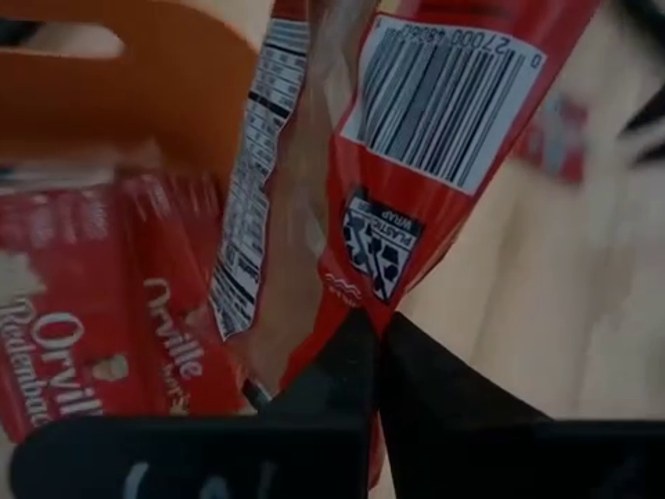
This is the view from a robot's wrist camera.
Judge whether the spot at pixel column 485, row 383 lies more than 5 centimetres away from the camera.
yep
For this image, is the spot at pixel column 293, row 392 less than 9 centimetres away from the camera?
yep
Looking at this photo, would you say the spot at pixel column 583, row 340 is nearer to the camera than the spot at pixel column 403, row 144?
nope
